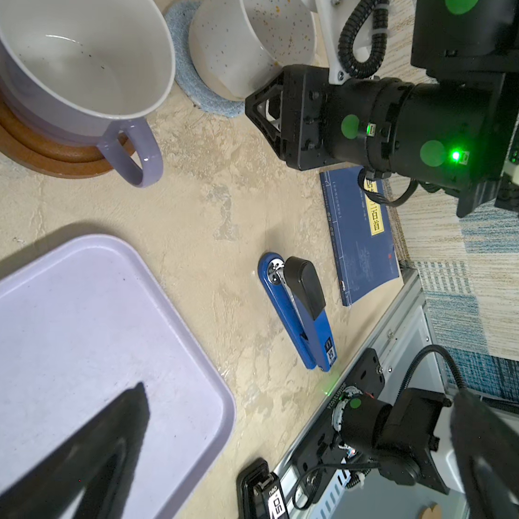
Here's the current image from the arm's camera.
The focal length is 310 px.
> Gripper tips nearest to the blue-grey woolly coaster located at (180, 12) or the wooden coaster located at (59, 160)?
the wooden coaster
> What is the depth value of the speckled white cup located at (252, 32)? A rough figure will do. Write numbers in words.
twenty-four centimetres
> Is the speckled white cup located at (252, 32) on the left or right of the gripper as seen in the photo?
left
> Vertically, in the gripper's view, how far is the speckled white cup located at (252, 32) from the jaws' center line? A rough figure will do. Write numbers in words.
up eleven centimetres
